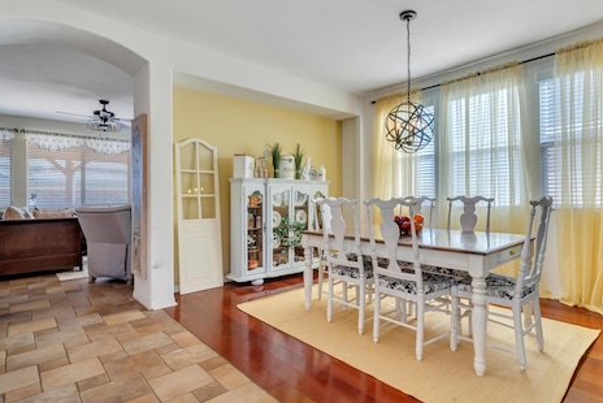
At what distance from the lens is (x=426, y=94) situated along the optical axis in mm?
4390

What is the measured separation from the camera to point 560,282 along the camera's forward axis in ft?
10.3

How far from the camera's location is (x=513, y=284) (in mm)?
2199

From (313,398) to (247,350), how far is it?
0.77 m

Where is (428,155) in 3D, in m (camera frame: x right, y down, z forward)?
(1.70, -0.61, 4.38)

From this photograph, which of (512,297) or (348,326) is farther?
(348,326)

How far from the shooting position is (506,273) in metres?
3.62

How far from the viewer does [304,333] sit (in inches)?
109

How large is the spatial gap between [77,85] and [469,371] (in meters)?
5.97

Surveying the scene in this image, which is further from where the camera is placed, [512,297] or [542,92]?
[542,92]

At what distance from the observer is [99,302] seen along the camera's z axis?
3.87 m

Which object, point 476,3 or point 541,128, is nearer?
point 476,3

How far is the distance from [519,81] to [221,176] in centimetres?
364

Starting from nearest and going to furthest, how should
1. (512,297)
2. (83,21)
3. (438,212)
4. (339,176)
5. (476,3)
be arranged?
1. (512,297)
2. (476,3)
3. (83,21)
4. (438,212)
5. (339,176)

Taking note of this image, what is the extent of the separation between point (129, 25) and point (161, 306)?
264 cm

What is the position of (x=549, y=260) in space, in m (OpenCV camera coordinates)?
(2.55, 0.61, 3.26)

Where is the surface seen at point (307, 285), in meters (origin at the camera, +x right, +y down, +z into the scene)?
(0.08, 0.79, 3.29)

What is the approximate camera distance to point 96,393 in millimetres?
2126

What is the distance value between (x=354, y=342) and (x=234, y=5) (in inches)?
112

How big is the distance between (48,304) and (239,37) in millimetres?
3293

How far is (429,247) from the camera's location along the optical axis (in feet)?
7.13

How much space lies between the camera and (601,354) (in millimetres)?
2130

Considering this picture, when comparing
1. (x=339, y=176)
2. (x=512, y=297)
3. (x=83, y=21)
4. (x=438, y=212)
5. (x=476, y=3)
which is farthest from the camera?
(x=339, y=176)
